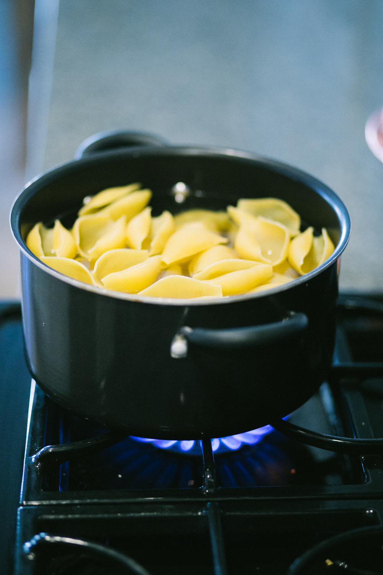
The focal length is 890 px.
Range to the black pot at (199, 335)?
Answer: 543 millimeters
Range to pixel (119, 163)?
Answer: 753 millimeters
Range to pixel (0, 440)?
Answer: 646 millimeters
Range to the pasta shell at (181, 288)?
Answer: 613 millimeters
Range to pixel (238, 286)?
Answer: 645 millimeters
